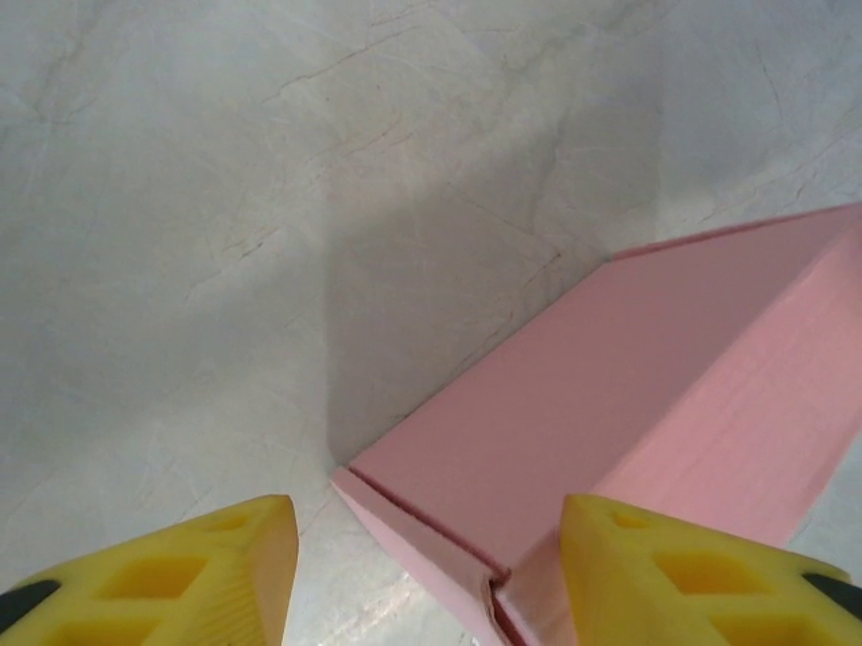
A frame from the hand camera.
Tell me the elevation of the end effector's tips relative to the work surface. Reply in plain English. The drop is 0.097 metres.
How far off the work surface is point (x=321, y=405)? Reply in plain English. Its height is 0.000 metres.
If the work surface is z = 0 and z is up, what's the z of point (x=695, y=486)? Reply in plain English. It's 0.101 metres up.
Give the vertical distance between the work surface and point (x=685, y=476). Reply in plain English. It's 0.102 metres up.
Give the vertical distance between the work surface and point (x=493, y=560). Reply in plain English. Its height is 0.096 metres.
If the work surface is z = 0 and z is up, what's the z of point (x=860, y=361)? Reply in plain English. Its height is 0.102 metres.
